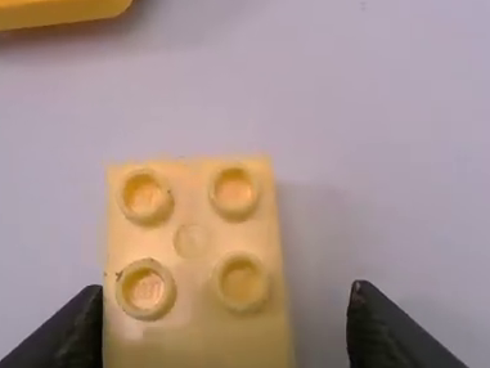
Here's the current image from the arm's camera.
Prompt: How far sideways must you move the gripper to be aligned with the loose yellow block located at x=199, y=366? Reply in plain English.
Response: It comes to 5 millimeters to the left.

